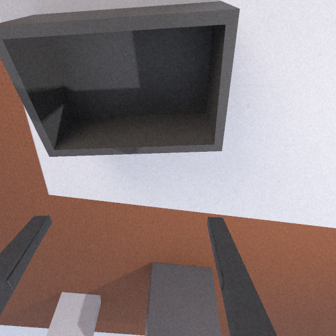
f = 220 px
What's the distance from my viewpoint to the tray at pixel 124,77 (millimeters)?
Estimated at 152 mm.
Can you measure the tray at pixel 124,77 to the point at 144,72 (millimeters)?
Roughly 14 mm in a straight line.
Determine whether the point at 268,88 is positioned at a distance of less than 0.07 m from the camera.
No.
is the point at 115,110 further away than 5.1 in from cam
Yes.
